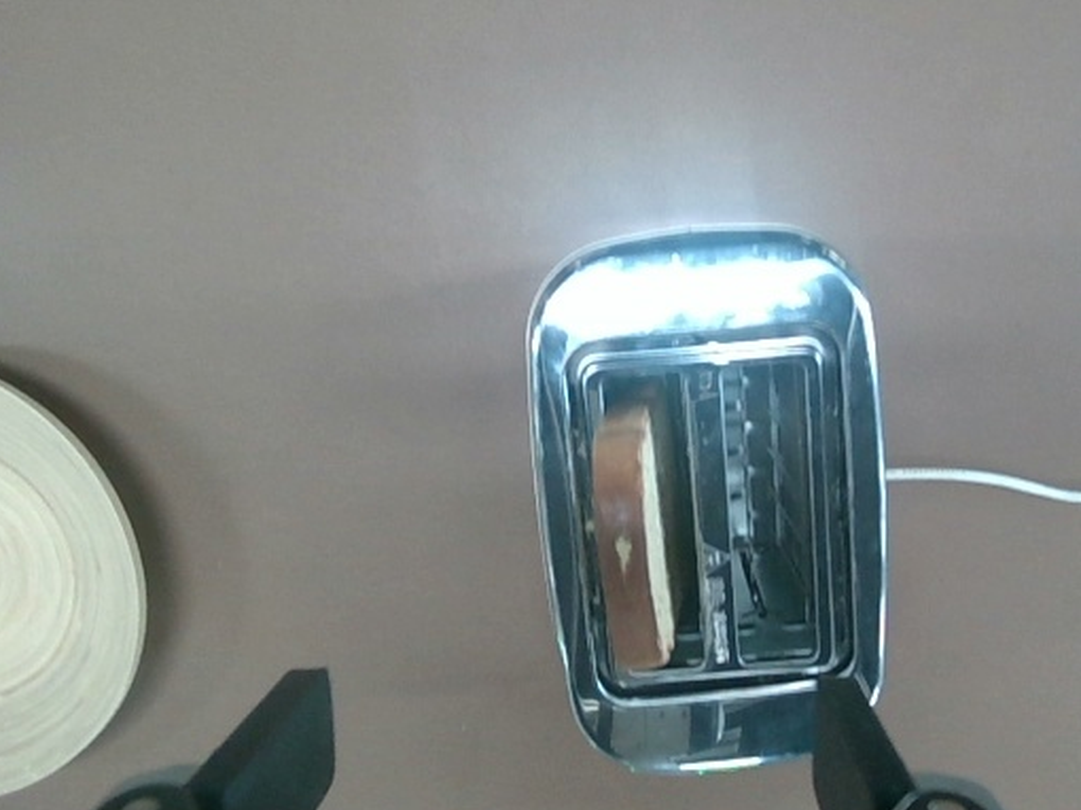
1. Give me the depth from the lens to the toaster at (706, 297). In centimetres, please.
about 35.0 cm
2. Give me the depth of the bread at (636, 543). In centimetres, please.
about 31.9 cm
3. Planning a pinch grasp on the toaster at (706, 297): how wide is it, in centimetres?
about 15.6 cm
